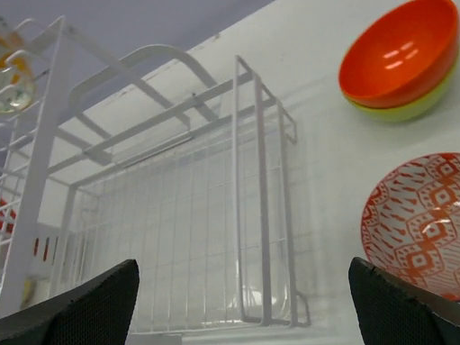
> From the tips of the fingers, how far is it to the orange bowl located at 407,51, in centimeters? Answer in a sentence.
The orange bowl located at 407,51 lies roughly 31.7 cm from the fingertips.
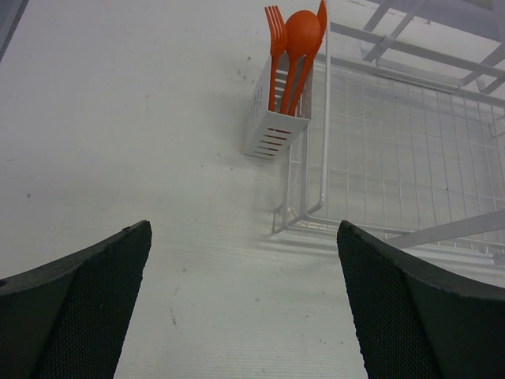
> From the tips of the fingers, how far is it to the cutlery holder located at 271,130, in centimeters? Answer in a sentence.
The cutlery holder located at 271,130 lies roughly 21.8 cm from the fingertips.
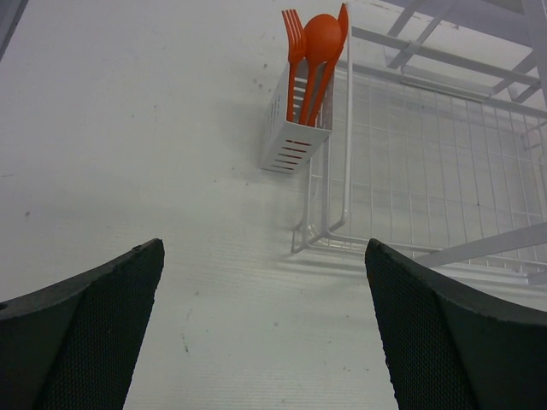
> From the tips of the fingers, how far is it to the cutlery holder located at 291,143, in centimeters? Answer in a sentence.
The cutlery holder located at 291,143 lies roughly 22.0 cm from the fingertips.
